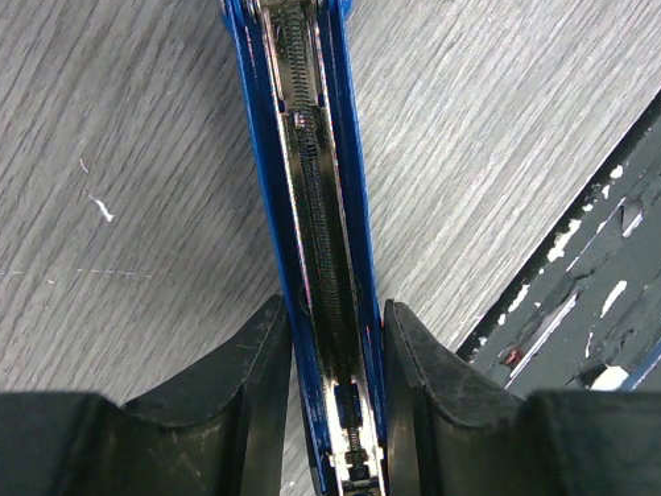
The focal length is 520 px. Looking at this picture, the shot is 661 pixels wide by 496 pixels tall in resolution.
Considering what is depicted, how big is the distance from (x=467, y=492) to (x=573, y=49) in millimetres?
134

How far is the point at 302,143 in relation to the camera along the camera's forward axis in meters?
0.119

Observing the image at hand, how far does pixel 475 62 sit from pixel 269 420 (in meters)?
0.108

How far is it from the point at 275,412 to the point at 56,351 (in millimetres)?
85

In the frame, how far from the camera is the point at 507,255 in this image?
0.531 feet

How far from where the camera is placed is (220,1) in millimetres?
110

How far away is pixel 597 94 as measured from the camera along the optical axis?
0.149 m

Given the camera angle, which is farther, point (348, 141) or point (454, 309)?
point (454, 309)

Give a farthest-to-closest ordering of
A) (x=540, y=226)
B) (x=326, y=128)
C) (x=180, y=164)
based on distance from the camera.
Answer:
(x=540, y=226), (x=180, y=164), (x=326, y=128)

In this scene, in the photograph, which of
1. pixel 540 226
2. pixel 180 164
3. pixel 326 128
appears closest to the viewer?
pixel 326 128

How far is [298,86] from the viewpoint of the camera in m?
0.115

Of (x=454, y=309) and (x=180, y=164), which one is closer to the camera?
(x=180, y=164)

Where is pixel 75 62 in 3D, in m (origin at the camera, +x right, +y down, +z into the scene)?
(-0.063, -0.046, 0.128)

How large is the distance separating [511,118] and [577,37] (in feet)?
0.093

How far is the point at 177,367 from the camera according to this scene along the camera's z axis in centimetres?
15.7

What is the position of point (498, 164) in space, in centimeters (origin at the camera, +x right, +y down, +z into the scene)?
(5.0, -2.5, 15.2)

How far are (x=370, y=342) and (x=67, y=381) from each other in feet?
0.300

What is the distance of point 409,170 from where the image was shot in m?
0.149

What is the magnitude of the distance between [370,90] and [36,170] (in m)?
0.090

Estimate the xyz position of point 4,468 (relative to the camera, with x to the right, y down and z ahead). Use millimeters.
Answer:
(-20, 13, 31)

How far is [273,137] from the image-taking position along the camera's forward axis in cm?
12.0

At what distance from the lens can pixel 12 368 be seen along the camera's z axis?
0.150 meters

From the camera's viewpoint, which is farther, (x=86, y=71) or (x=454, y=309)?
(x=454, y=309)
